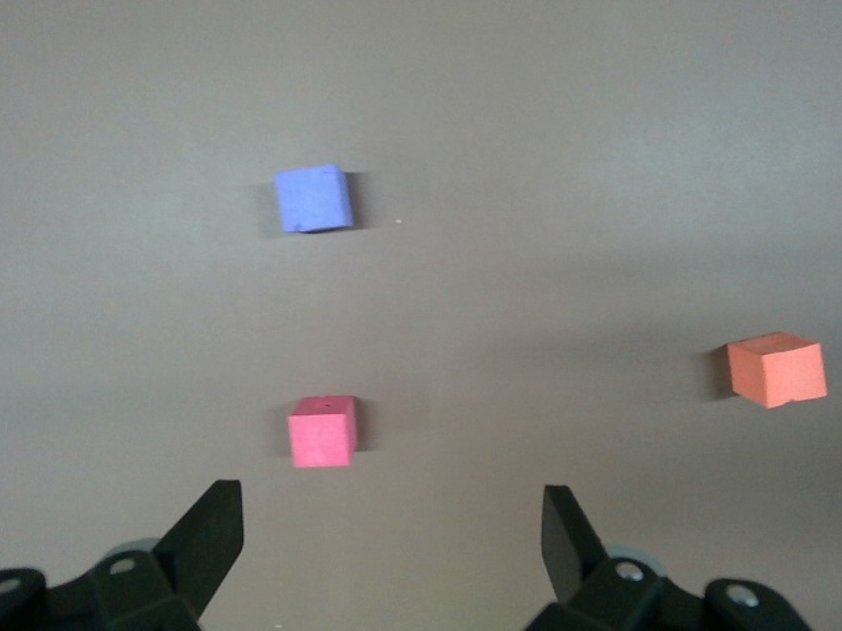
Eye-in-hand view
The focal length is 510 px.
- width of the purple-blue cube at <313, 200> more than 10 centimetres? Return a boolean.
- False
- Horizontally, relative to the purple-blue cube at <313, 200>, is the orange block at <776, 367> left or right in the picture?
- Right.
- If the robot picked up the purple-blue cube at <313, 200>, which way would it have to carry it in the image to reach the pinkish-red cube at <322, 421>, down or up?
- Down.
- Which direction, right or left, gets the orange block at <776, 367> over to the pinkish-red cube at <322, 421>?
- Left.
- Compared to the purple-blue cube at <313, 200>, which way vertically is the orange block at <776, 367> in the image, down or up?
- Down.
